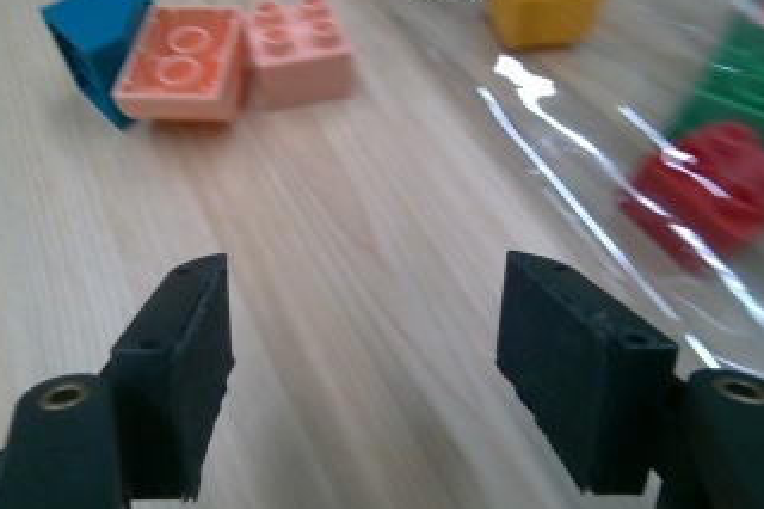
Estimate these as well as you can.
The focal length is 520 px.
After turning the printed photo 360 degrees, which side of the orange brick near (x=180, y=65) is the paler pink brick near (x=299, y=46) on, left or right? right
Suppose a hand passes sideways just in front of the lens, blocking the paler pink brick near (x=299, y=46) earlier than the orange brick near (x=180, y=65). From which side, left or right, did it enter? right
In a per-half count of items, which half's total, left or right, does the teal wedge-shaped brick near (x=96, y=32) not add to? right
If the image were rotated by two quarter turns, would the teal wedge-shaped brick near (x=96, y=32) sit on the right or left? right
